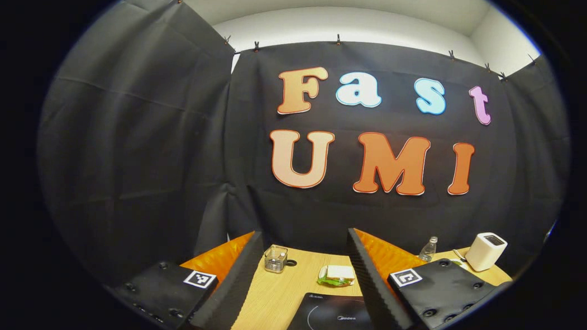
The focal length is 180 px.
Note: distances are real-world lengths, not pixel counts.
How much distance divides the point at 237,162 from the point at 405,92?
959 mm

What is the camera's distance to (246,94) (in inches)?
36.99

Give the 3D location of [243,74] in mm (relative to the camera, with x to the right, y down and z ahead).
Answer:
(-321, -632, 950)

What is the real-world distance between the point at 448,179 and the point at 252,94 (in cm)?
114.8

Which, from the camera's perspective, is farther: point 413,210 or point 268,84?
point 268,84

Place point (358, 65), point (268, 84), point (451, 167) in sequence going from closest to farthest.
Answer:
point (451, 167) < point (358, 65) < point (268, 84)

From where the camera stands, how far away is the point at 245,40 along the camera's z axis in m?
0.991

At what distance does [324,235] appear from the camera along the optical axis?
2.685 feet

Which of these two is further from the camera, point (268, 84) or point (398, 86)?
point (268, 84)

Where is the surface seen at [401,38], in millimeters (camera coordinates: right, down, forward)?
(665, -877, 682)

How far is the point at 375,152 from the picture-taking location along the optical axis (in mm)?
723

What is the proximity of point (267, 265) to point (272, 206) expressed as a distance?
38.3cm

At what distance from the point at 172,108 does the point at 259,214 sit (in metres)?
0.753

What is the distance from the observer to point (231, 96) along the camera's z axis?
3.187 ft

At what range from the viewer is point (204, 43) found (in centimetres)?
66.0

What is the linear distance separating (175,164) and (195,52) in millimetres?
629

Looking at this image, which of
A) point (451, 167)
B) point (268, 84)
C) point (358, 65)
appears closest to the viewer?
point (451, 167)

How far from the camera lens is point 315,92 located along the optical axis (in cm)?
82.3

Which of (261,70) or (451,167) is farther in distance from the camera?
(261,70)

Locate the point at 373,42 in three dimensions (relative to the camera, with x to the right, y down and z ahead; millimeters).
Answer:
(466, -805, 731)

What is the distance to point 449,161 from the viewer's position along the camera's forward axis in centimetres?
58.0

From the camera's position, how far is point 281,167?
903 mm

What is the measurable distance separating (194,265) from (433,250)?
73.6 cm
